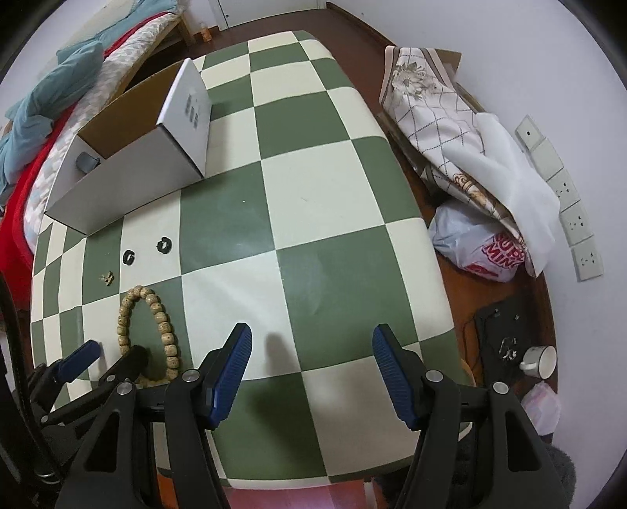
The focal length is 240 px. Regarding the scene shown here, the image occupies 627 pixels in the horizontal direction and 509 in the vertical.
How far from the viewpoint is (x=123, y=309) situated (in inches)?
6.18

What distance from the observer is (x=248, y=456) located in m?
0.127

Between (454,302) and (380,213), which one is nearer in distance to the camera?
(380,213)

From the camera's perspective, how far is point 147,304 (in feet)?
0.533

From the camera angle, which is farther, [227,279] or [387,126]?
[387,126]

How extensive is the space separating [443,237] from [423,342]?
0.500 m

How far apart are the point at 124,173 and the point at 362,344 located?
0.221 metres

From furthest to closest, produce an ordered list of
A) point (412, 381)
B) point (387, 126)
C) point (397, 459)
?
point (387, 126) > point (397, 459) > point (412, 381)

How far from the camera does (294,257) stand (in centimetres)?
16.0

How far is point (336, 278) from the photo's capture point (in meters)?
0.154

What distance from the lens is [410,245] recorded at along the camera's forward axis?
0.155 m

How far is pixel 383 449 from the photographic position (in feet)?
0.399

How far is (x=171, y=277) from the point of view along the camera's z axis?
0.166 m

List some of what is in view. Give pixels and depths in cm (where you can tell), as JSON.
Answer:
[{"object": "mug", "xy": [541, 360]}, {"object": "plastic bag", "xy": [482, 247], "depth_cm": 45.4}]

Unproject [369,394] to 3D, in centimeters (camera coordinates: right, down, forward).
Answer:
(3.6, 8.0, 13.4)

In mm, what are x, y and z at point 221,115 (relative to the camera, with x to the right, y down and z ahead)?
(-97, -161, 208)

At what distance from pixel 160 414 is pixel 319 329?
0.347ft

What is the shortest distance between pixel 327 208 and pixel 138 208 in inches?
7.23
